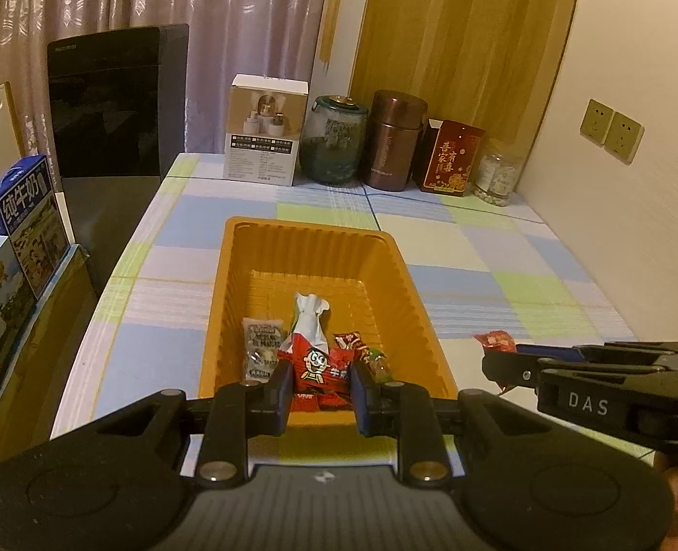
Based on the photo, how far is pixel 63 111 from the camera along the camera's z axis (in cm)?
61.9

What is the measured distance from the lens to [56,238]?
70.7 cm

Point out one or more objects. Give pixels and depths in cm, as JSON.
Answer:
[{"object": "orange plastic tray", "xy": [247, 245], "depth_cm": 43.4}, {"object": "black panel", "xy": [107, 105], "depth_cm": 64.6}, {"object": "red cartoon-face milk candy packet", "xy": [317, 364], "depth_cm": 31.9}]

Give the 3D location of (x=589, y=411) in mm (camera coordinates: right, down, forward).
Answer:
(105, 55, 115)

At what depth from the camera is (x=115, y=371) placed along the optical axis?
298mm

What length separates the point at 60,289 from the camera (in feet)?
2.370

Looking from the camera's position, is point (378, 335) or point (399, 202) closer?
point (378, 335)

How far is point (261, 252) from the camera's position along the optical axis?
0.445 m

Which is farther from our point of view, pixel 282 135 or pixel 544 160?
pixel 544 160

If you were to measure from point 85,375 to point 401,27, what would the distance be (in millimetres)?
781

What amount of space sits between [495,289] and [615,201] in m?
0.369

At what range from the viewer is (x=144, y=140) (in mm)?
726

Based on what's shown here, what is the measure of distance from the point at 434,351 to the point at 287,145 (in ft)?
1.479

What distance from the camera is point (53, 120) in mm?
622

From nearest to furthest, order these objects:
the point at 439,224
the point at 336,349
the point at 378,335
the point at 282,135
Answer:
the point at 336,349, the point at 378,335, the point at 282,135, the point at 439,224

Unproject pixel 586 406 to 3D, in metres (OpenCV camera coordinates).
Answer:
(0.104, 0.053, 0.117)

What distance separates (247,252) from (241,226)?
0.034 meters

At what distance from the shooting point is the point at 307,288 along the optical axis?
45.3 cm
